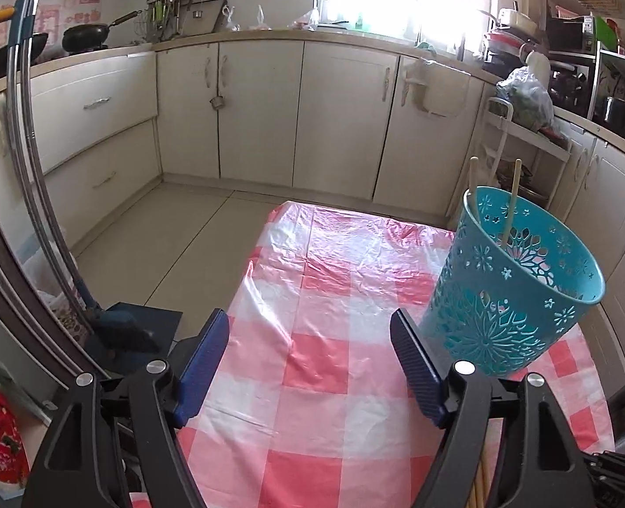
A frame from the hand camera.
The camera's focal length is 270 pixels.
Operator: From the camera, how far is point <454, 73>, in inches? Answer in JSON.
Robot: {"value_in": 26.1}
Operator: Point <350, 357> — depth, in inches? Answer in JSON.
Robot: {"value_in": 9.1}
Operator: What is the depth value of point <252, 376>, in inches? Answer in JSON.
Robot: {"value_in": 8.1}
